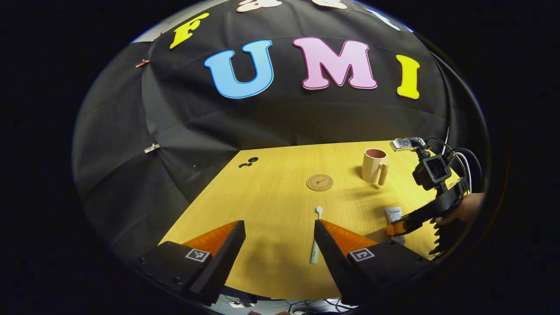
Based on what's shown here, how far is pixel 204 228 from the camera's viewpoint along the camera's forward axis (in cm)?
31.6

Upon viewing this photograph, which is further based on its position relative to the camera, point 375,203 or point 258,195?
point 258,195

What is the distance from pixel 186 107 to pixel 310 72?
66.0cm

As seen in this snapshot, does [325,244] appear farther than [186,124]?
No

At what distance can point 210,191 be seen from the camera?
1.573 feet

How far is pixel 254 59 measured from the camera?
1.460 ft

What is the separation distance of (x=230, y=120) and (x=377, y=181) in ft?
2.329

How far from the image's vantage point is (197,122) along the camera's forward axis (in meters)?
0.646

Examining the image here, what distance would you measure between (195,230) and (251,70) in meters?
0.705

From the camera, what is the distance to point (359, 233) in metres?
0.237

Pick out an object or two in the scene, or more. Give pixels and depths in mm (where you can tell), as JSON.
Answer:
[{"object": "coaster", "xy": [320, 183], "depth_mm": 435}, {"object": "toothbrush", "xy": [314, 254], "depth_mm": 217}, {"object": "toothpaste", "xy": [393, 214]}]

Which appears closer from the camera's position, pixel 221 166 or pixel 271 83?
pixel 271 83

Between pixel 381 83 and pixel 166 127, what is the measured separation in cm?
114.9

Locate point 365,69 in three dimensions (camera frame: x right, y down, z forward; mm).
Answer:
(388, -466, 407)

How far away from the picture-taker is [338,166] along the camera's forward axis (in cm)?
50.5

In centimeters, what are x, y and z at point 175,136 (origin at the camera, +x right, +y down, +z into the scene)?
(-58.2, -15.2, 61.7)

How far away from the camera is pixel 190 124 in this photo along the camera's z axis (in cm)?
64.7

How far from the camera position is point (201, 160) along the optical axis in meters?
0.720
